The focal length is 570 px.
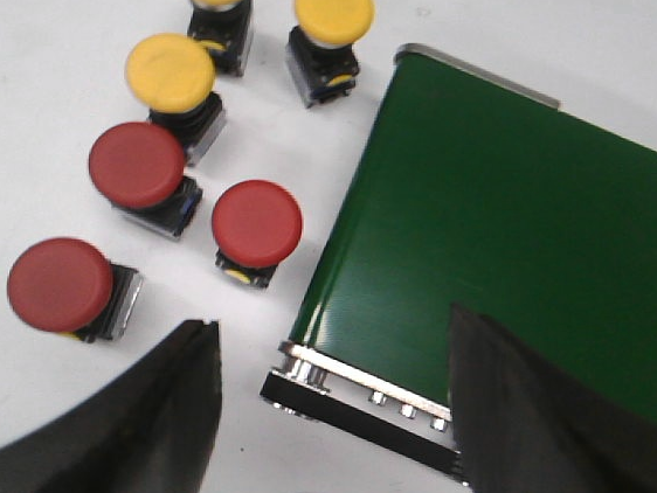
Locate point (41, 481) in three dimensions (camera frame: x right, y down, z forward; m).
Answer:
(-0.031, 0.025, 0.064)

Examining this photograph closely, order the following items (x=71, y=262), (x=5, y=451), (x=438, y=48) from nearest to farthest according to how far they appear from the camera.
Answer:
(x=5, y=451) < (x=71, y=262) < (x=438, y=48)

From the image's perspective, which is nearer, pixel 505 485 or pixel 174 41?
pixel 505 485

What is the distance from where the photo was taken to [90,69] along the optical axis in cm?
32.3

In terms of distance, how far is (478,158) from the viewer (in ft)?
0.864

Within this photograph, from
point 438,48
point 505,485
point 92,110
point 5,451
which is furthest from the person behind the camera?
point 438,48

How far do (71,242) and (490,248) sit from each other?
17.6 cm

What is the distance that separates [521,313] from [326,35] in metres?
0.153

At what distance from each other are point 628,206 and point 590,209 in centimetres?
1.9

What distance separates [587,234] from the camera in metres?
0.263

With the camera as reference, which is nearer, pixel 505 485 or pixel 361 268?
pixel 505 485

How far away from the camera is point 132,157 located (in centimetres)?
23.8

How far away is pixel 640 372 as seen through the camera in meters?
0.253

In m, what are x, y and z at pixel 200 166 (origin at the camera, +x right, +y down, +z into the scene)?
(-0.071, -0.045, 0.318)

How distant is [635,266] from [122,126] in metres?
0.235

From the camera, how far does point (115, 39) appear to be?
328 mm

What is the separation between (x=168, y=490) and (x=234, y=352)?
0.211 meters

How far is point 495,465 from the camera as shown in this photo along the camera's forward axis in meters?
0.099

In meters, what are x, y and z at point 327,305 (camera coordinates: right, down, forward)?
(0.000, 0.025, 0.241)

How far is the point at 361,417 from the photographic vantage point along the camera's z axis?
239 millimetres

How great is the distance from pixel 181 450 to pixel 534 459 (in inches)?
2.16

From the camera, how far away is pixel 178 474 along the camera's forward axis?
0.312 ft

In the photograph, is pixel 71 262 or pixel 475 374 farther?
pixel 71 262
